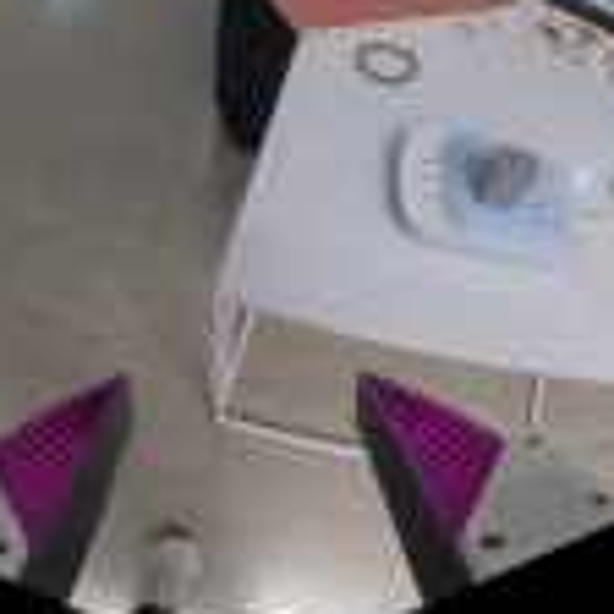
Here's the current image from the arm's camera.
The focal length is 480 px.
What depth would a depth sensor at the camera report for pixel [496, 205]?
36.6 centimetres.
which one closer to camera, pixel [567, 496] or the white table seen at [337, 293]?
Pixel [567, 496].
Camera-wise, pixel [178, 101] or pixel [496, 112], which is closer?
Pixel [496, 112].
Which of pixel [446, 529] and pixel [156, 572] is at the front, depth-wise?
Pixel [446, 529].
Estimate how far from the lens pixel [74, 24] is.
143.9 centimetres.
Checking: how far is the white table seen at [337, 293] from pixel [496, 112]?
29.6 centimetres.
